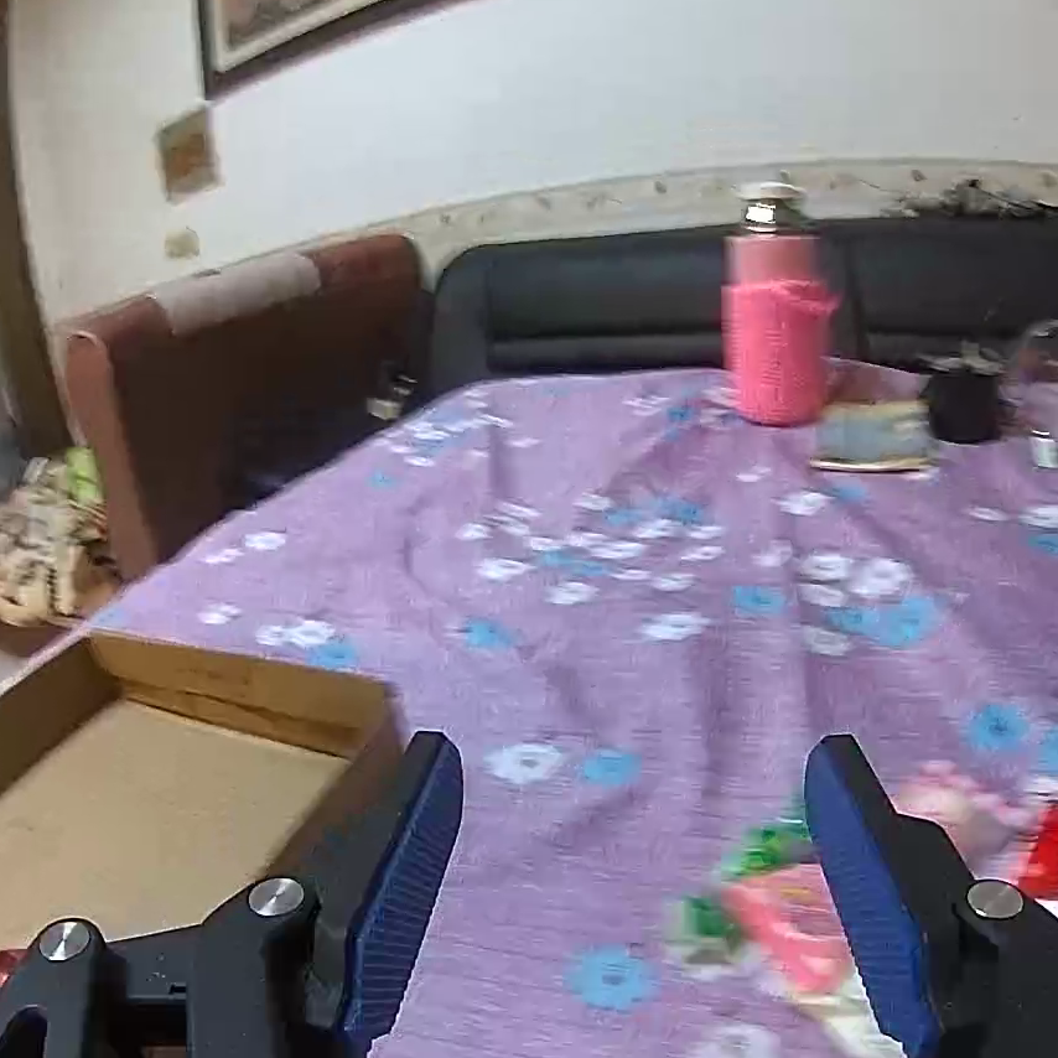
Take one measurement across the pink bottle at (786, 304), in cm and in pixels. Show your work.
Actual span ~ 8.9 cm
Opposite edges: (722, 304), (838, 304)
Span in the image = 838 - 722 = 116 px
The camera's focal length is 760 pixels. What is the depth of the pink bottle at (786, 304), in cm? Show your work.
Depth = focal length * actual span / span in the image = 760 * 8.9 / 116 = 58.3 cm
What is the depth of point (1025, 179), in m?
1.337
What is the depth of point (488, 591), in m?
0.385
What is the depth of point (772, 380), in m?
0.562
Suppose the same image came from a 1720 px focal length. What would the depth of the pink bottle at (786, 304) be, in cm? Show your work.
Depth = focal length * actual span / span in the image = 1720 * 8.9 / 116 = 132.0 cm
